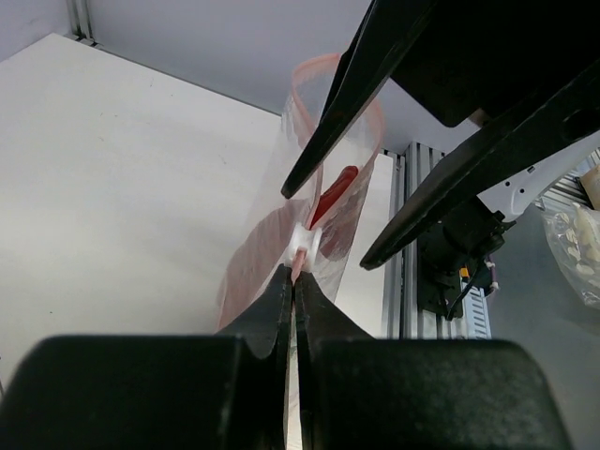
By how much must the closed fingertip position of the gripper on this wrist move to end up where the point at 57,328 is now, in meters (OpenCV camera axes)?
(-0.260, 0.088, 0.239)

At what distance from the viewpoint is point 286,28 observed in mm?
675

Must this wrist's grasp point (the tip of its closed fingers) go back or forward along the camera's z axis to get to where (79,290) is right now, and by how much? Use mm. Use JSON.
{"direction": "forward", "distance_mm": 270}

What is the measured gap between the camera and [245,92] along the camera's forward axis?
787mm

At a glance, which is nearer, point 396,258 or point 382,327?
point 382,327

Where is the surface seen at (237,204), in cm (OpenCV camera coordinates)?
(-9.7, -3.6, 56.0)

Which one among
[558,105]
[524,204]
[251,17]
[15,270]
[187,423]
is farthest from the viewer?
[251,17]

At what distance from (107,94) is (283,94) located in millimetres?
337

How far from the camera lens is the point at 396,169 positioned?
746mm

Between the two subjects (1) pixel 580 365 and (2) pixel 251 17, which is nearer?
(1) pixel 580 365

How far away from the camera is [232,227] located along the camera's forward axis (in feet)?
1.743

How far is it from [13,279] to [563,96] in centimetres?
51.1

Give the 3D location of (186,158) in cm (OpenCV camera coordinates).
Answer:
(-18.6, -11.2, 59.0)

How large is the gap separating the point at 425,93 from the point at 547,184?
14.06 inches

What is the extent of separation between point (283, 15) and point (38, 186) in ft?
1.616

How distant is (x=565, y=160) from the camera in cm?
40.8

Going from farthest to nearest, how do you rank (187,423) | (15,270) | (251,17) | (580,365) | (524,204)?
(251,17) → (580,365) → (524,204) → (15,270) → (187,423)

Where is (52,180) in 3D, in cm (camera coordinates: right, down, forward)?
(-34.2, -6.6, 49.8)

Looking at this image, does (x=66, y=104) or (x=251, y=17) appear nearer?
(x=66, y=104)

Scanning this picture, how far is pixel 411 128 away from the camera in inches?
30.60

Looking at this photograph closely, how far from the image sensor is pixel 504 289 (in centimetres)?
60.1

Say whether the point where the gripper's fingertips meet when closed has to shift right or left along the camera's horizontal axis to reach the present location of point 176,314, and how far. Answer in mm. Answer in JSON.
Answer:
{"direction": "left", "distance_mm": 146}

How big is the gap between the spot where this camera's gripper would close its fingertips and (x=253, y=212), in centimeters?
41.0

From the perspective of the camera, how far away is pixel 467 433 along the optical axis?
29 mm

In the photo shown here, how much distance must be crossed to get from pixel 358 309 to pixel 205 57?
1.941 ft

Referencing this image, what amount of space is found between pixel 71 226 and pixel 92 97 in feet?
0.896

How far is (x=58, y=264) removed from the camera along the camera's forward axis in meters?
0.430
